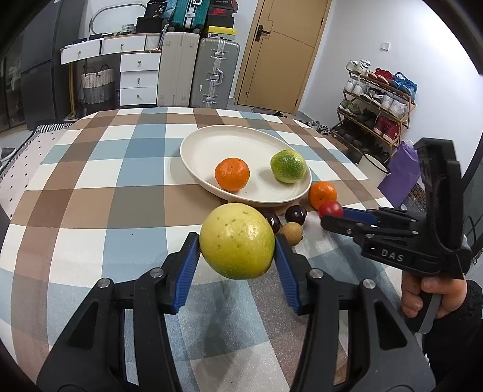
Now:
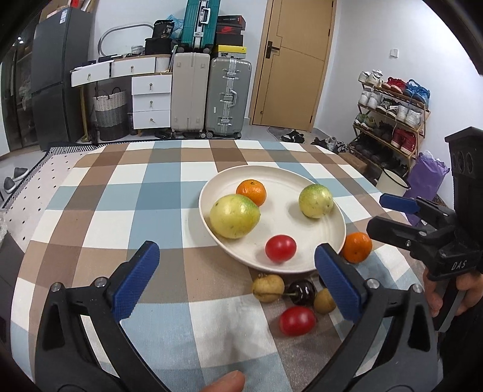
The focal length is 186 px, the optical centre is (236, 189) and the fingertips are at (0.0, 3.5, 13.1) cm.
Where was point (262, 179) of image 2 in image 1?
[237, 137]
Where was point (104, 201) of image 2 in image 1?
[96, 153]
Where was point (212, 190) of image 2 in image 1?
[192, 142]
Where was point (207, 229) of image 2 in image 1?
[188, 172]
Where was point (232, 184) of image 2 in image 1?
[211, 139]
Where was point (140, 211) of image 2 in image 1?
[128, 159]
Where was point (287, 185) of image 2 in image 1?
[259, 144]
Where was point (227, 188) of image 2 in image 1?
[206, 141]
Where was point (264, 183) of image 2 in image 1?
[239, 141]
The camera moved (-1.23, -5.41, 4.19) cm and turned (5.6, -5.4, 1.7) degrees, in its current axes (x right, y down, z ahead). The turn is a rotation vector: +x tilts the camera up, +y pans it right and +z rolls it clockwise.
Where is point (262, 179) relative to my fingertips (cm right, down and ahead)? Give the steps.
In image 1: (237, 137)
Lens distortion: too large to triangulate
Depth by eye: about 36.6 cm
Right of the camera: about 5.2 cm
Down from the camera: about -2.1 cm
Offset = (right, down, depth) - fingertips = (5.2, -2.1, 36.6) - (0.0, 3.5, 13.1) = (5.2, -5.6, 23.5) cm
Between the fingers? no
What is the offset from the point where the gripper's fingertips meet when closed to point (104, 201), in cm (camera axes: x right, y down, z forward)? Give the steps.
In image 1: (96, 153)
Lens distortion: too large to triangulate
Depth by eye: about 26.7 cm
Right of the camera: about -23.2 cm
Down from the camera: about 2.0 cm
Offset = (right, down, depth) - fingertips = (-23.2, 2.0, 26.7) - (0.0, 3.5, 13.1) = (-23.2, -1.5, 13.6) cm
Between the fingers? no
